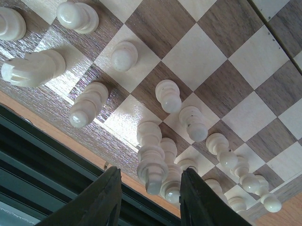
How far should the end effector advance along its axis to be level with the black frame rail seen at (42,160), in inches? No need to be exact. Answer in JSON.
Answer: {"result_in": 3}
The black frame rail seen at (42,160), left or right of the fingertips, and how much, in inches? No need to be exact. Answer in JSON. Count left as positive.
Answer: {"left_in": 4}
